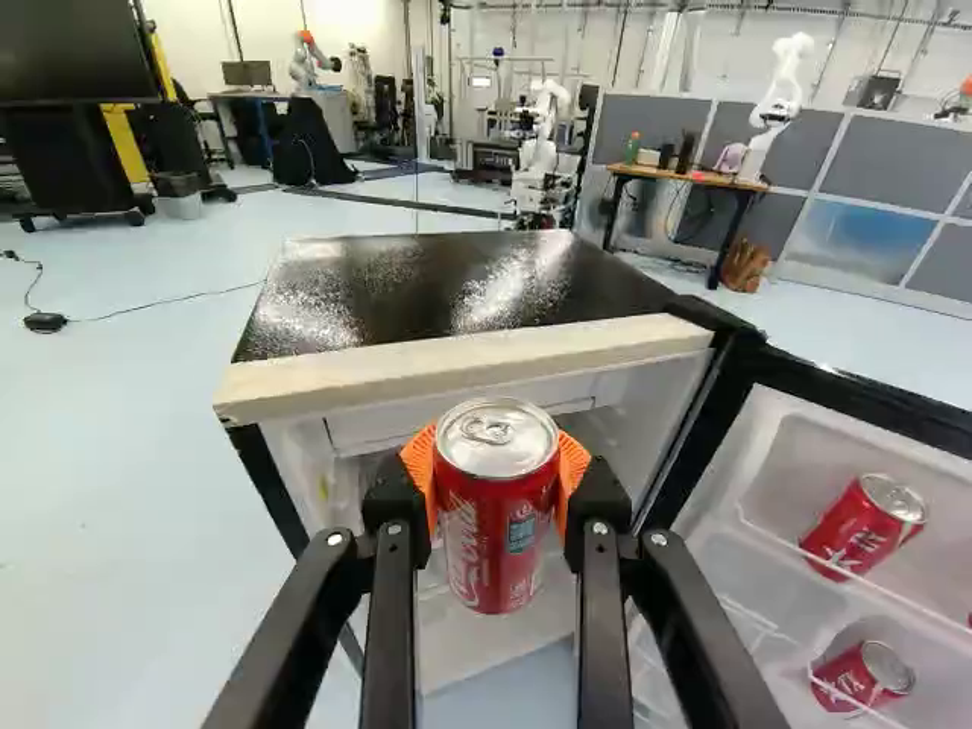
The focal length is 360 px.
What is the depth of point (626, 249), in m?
3.369
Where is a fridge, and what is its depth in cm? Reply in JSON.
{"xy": [734, 439], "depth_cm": 37.3}
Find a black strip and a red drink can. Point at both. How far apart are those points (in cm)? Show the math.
Black strip: at (295, 190), depth ≈ 455.7 cm
Red drink can: at (869, 675), depth ≈ 37.2 cm
Offset across the image ≈ 409.3 cm
Depth offset = 455.7 - 37.2 = 418.5 cm
Straight-line distance = √(offset across the image² + depth offset²) = √(409.3² + 418.5²) = 585.4 cm
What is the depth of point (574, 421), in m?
0.663
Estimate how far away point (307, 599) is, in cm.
10.2
